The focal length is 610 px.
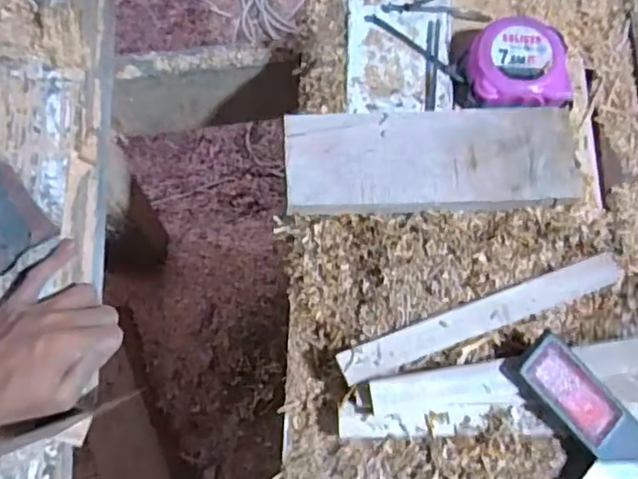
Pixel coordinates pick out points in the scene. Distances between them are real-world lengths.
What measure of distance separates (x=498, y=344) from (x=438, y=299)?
5.3 centimetres

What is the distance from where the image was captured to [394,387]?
0.412 meters

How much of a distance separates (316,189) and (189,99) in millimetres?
233

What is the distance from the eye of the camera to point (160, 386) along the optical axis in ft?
2.859

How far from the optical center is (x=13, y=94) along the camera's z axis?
1.623 feet

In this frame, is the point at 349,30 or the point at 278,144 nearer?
the point at 349,30

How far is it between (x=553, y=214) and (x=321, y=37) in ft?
0.804

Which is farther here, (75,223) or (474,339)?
(75,223)

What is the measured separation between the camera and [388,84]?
0.516 meters

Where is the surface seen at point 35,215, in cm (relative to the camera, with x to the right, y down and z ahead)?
(-21.1, -1.8, 44.9)

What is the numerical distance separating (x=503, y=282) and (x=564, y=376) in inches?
3.25

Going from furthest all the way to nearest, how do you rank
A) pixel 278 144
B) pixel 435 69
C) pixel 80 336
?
pixel 278 144
pixel 435 69
pixel 80 336

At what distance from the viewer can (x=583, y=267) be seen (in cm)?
46.0

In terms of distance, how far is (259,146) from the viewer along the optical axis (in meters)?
1.114

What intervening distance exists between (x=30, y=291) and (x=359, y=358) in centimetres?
24.1

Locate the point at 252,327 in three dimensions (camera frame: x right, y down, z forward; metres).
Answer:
(-0.096, 0.126, 0.862)

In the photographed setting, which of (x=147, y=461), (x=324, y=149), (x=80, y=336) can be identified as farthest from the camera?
(x=147, y=461)

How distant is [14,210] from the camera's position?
0.445 meters

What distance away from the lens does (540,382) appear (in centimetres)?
41.2

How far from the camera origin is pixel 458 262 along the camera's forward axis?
46.1 centimetres

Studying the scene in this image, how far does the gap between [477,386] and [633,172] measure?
0.233 m

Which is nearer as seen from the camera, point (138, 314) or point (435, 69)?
point (435, 69)

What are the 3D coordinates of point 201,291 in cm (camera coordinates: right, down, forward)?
(-17.3, 7.7, 89.0)
